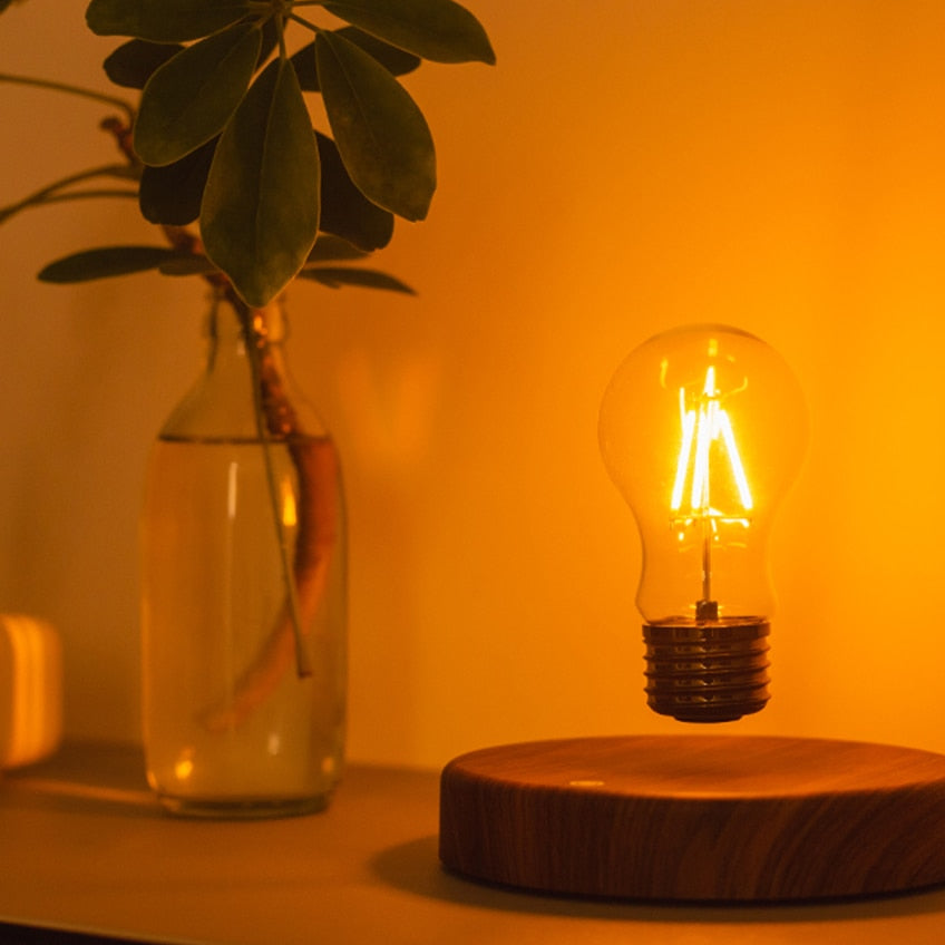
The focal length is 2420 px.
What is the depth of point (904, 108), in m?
0.837
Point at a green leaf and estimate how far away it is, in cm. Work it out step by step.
Position in the image: (263, 188)
Opposite edges: (250, 304), (279, 59)
Size in the image = √((279 − 250)² + (304 − 59)²) = 247 px
True size ≈ 7.3 cm
Distance = focal length × true size / size in the image = 2420 × 7.3 / 247 = 71.5 cm
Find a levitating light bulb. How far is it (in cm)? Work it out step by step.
Position in the image: (703, 506)
Opposite edges: (703, 325), (707, 720)
Size in the image = √((707 − 703)² + (720 − 325)²) = 395 px
True size ≈ 12.4 cm
Distance = focal length × true size / size in the image = 2420 × 12.4 / 395 = 76.0 cm
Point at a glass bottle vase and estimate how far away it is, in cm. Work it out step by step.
Position in the image: (243, 585)
Opposite edges: (230, 291), (243, 812)
Size in the image = √((243 − 230)² + (812 − 291)²) = 521 px
True size ≈ 17.8 cm
Distance = focal length × true size / size in the image = 2420 × 17.8 / 521 = 82.7 cm
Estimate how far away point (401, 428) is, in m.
0.929
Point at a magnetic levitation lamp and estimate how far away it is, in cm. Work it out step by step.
Position in the image: (708, 669)
Opposite edges: (699, 325), (712, 896)
Size in the image = √((712 − 699)² + (896 − 325)²) = 571 px
True size ≈ 17.1 cm
Distance = focal length × true size / size in the image = 2420 × 17.1 / 571 = 72.5 cm
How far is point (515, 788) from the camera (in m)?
0.687
